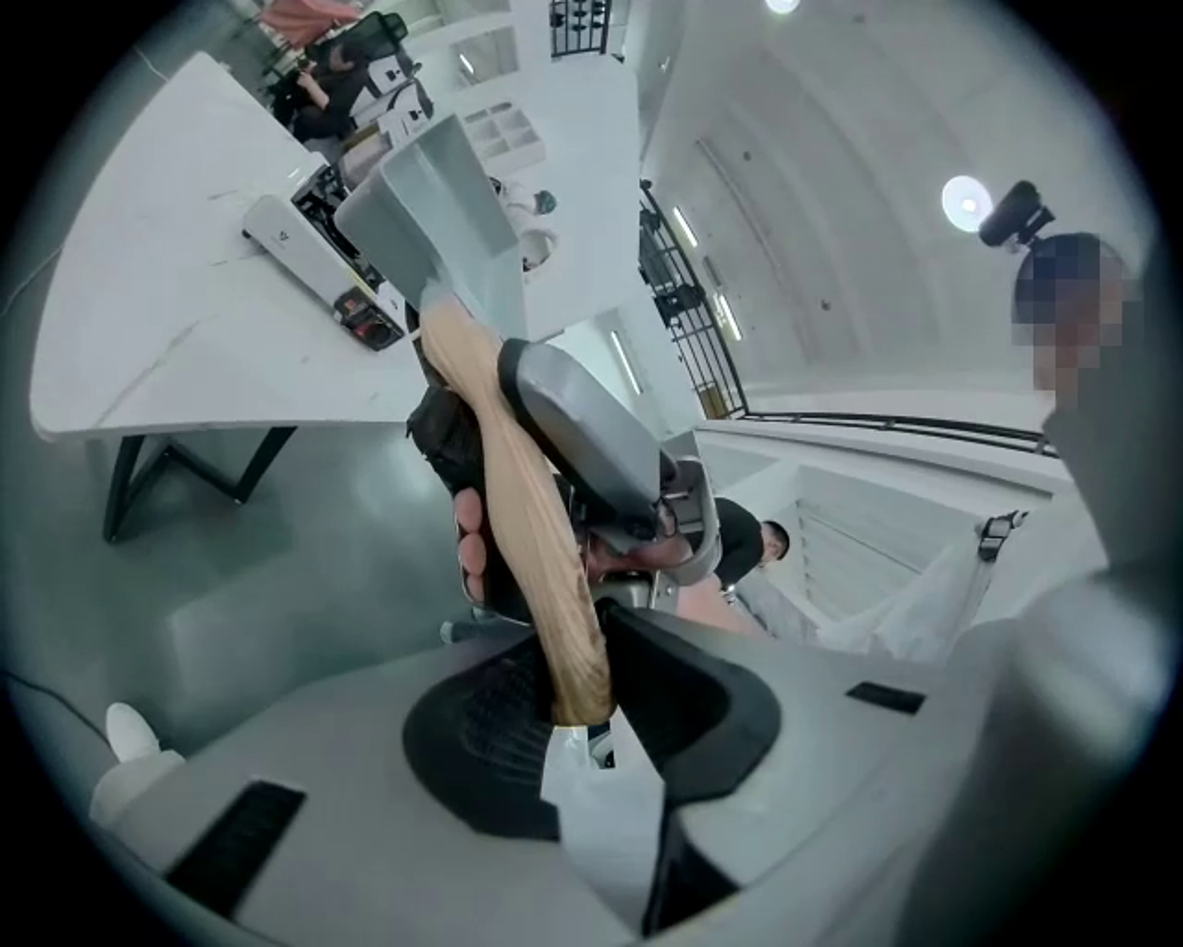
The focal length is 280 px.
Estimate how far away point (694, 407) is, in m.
4.309
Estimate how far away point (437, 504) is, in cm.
48.8
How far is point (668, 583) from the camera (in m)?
0.158
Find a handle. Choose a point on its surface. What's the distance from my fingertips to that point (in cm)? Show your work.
Where the fingertips would meet: at (611, 600), depth ~ 11.0 cm
Handle: at (527, 518), depth ~ 8.6 cm
Forward = object depth - fingertip depth = 8.6 - 11.0 = -2.4 cm
Right of the fingertips ~ -2.8 cm
Down from the fingertips ~ -3.9 cm
Distance = sqrt(forward**2 + right**2 + down**2) = sqrt((-2.4)**2 + (-2.8)**2 + (-3.9)**2) = 5.4 cm
